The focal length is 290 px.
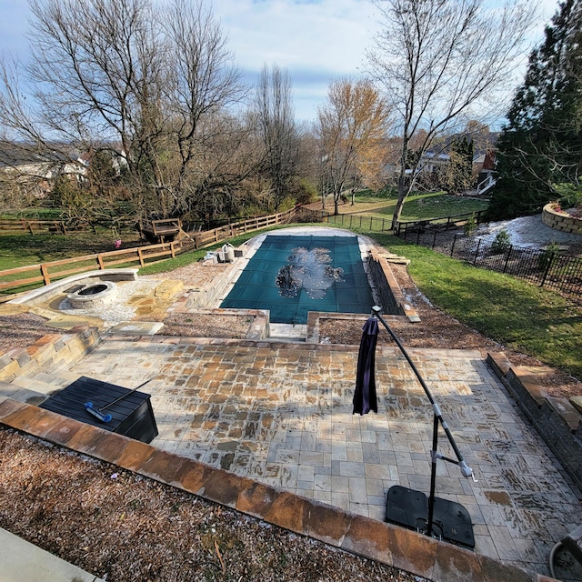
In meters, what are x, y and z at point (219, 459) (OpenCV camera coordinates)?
(-0.95, 2.24, 3.92)

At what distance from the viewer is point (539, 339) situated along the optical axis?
6.63 meters

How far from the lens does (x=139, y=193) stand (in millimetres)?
15914

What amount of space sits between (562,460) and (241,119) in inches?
1003

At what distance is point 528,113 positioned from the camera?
722 inches

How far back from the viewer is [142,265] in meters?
13.6

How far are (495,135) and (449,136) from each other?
50.8 ft

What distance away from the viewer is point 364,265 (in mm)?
13445

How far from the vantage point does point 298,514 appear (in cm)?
240

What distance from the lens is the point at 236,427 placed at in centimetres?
439

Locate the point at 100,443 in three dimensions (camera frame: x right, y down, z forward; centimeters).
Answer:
(-193, 154, 298)

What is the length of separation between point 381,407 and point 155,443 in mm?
3416

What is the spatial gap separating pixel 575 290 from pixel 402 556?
10280 mm

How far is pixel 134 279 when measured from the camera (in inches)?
435

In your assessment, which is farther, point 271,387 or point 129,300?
point 129,300

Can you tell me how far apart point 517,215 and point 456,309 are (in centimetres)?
1553

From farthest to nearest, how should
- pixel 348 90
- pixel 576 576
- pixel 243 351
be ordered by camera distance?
pixel 348 90
pixel 243 351
pixel 576 576

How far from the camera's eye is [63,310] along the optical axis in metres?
8.62

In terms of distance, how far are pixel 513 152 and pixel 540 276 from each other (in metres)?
13.8

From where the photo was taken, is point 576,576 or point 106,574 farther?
point 576,576

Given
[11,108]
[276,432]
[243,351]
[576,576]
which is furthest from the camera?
[11,108]

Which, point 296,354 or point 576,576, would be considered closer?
point 576,576

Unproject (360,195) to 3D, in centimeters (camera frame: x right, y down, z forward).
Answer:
(979, -1338, 4144)
